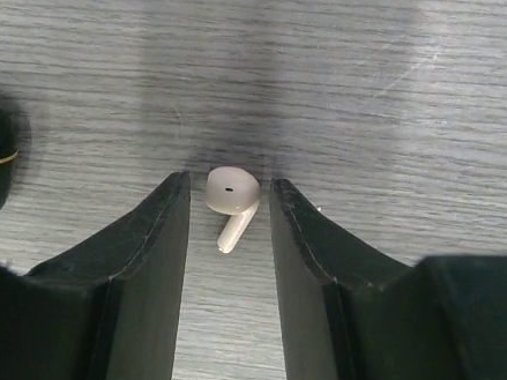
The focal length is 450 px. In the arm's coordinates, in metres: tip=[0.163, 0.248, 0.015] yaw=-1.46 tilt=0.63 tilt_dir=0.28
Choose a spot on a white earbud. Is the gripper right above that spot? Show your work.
White earbud: at (232, 188)
Going straight down, the gripper lands at: (227, 191)
Offset right in the picture ≈ 0.003 m
Offset up in the picture ≈ 0.005 m
Picture right, in the arm's axes = (cos(yaw), sin(yaw)) = (cos(-1.46), sin(-1.46)) = (0.111, -0.994)
Picture up, in the arm's axes = (-sin(yaw), cos(yaw)) = (0.994, 0.111)
Move = offset right × picture right + offset up × picture up = 0.003 × (0.111, -0.994) + 0.005 × (0.994, 0.111) = (0.005, -0.002) m
Goal = tip + move = (0.163, 0.248) + (0.005, -0.002) = (0.168, 0.246) m
Distance to move = √(0.005² + (-0.002)²) = 0.005 m
Lined up (within 0.02 m)? 0.005 < 0.02, so yes
